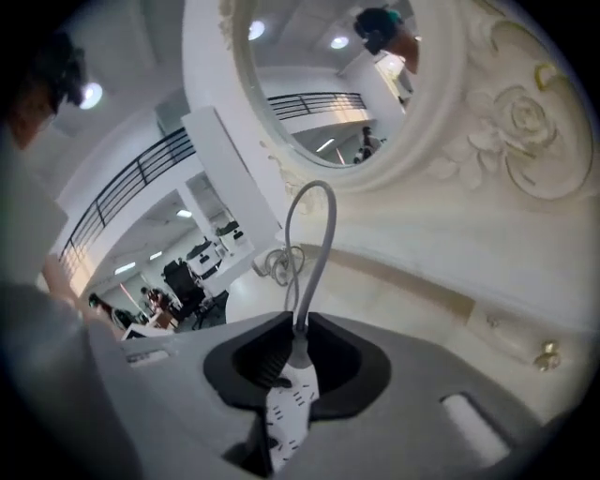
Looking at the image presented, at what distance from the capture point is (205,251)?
193.9 centimetres

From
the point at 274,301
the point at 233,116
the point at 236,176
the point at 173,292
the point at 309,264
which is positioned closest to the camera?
the point at 274,301

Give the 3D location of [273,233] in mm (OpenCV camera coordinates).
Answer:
(-207, -39, 1042)

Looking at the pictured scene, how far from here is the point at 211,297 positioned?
2.073 meters

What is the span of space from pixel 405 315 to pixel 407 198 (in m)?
0.178

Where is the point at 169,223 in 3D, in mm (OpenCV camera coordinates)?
(-3810, -451, 3210)

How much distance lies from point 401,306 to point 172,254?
16.946 feet

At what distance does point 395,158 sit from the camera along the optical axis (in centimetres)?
16.3

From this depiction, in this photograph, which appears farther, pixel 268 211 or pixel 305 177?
pixel 268 211

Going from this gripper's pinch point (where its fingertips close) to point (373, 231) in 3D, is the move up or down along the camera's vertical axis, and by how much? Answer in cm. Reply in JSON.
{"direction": "up", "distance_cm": 6.6}

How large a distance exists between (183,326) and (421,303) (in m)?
3.358

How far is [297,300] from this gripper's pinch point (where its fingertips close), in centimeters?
20.7

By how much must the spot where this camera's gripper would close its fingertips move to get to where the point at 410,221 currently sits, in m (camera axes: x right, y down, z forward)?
(0.175, -0.080, 0.079)

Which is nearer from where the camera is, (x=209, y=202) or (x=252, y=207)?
(x=252, y=207)

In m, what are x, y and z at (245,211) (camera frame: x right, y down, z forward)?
(-0.391, -0.194, 0.942)

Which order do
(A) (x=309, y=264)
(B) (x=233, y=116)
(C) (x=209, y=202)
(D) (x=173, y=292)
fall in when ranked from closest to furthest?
(A) (x=309, y=264), (B) (x=233, y=116), (D) (x=173, y=292), (C) (x=209, y=202)

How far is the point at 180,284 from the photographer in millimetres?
1886

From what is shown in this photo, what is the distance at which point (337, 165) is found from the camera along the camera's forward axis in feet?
0.987

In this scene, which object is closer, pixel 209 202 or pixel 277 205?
pixel 277 205

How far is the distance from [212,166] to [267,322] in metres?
1.089

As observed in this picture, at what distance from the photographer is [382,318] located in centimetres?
17.0

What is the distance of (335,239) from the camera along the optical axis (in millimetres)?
241

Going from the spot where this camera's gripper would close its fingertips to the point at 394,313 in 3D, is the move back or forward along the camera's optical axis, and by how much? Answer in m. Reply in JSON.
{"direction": "forward", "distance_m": 0.059}

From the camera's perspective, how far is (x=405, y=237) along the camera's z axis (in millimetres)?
155

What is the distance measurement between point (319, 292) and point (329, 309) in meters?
0.056

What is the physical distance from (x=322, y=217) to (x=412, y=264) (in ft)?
1.130

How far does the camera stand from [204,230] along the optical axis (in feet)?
8.331
